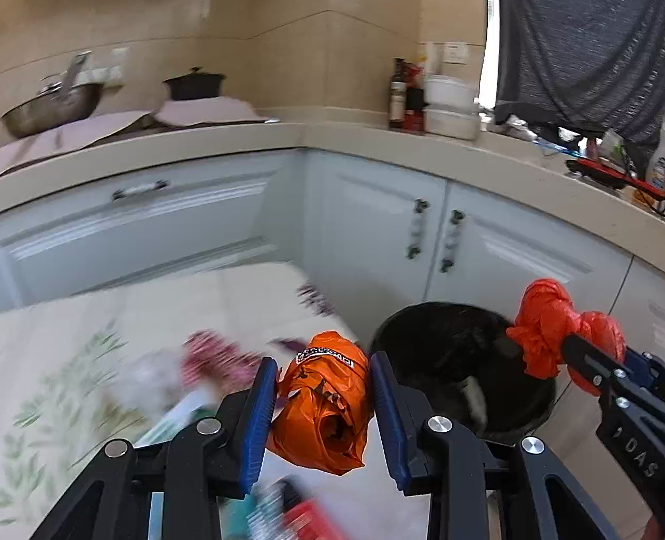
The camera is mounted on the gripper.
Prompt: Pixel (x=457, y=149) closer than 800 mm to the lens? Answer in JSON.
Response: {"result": true}

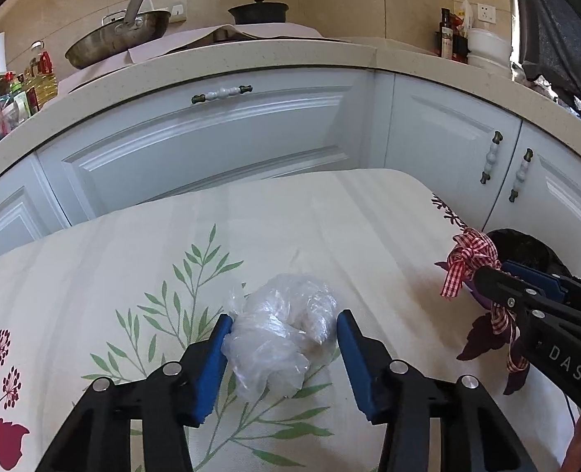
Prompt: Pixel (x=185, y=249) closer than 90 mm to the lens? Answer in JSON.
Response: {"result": false}

